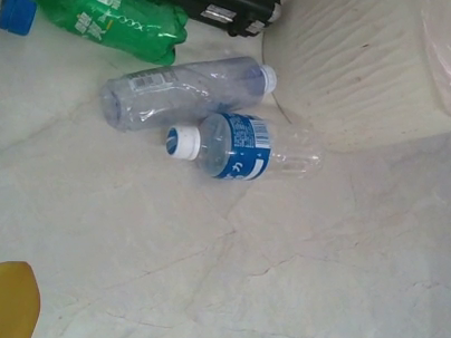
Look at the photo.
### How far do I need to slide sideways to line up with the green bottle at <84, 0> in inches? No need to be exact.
left by 5 in

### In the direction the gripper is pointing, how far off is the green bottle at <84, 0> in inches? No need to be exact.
12 in

